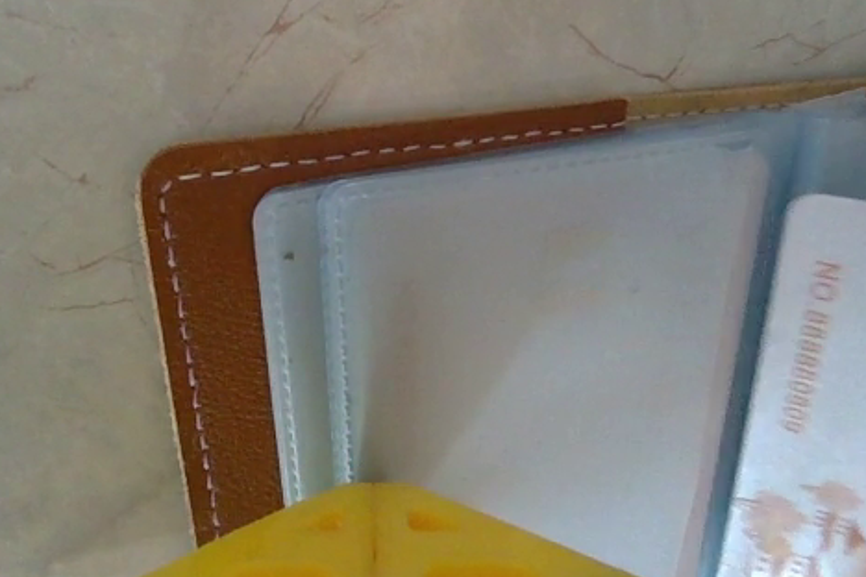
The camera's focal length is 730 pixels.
In the camera's picture, would you move the gripper up or down to point at the sleeves at (528, 322)?
up
To line the hand up with the card holder at (204, 283), how far left or right, and how far up or down?
1.9 cm left / 3.3 cm up
how far forward must the claw go to be level with the sleeves at (528, 322)
0.8 cm
Left or right: which way must the jaws travel to line up with the sleeves at (528, 322)?
right
